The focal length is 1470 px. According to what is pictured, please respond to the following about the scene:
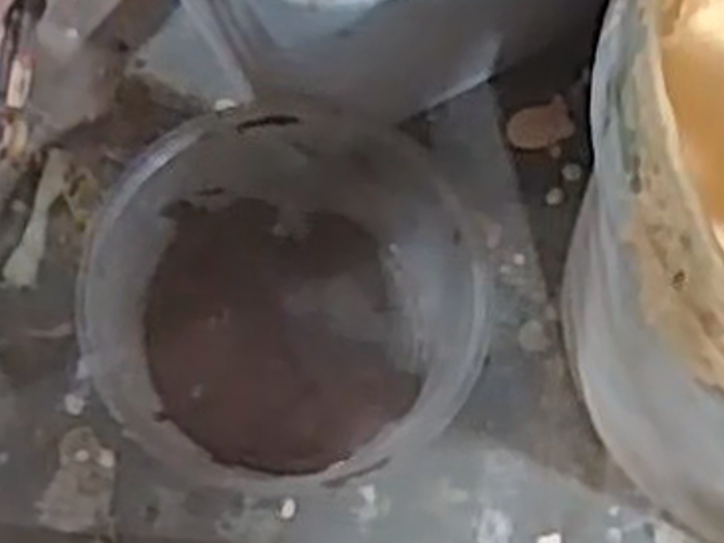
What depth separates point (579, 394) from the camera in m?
0.564

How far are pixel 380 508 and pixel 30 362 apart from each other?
144mm

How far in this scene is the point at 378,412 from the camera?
55.7 cm

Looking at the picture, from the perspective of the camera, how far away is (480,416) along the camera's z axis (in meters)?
0.560

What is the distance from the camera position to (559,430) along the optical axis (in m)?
0.559

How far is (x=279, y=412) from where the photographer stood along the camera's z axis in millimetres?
555

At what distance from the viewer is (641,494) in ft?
1.821

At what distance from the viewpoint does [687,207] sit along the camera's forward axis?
365 mm

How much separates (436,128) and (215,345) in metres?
0.129

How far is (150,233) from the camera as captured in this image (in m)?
0.557

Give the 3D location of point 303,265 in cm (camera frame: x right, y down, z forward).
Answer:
(-2.3, -0.3, 57.7)

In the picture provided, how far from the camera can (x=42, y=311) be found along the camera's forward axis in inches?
22.36

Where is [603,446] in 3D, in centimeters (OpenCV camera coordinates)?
(9.1, 6.5, 55.6)

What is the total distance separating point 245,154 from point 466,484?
0.151 metres

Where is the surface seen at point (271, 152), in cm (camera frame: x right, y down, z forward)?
(-3.5, -4.6, 56.9)
